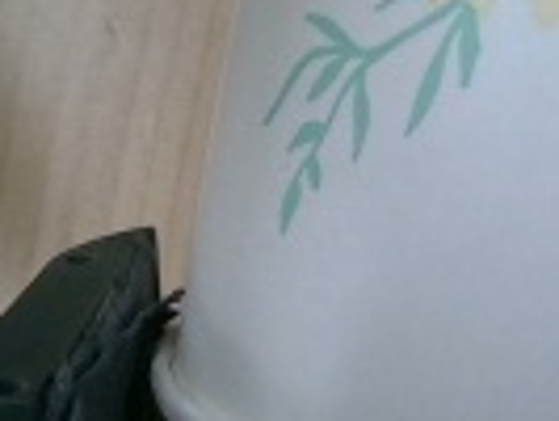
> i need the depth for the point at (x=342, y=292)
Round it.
The depth is 6 centimetres.
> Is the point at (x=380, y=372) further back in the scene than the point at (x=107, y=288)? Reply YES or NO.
NO
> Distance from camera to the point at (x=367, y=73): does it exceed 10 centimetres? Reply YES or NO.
NO
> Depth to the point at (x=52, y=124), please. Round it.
The camera is 18 centimetres from the point at (x=52, y=124).
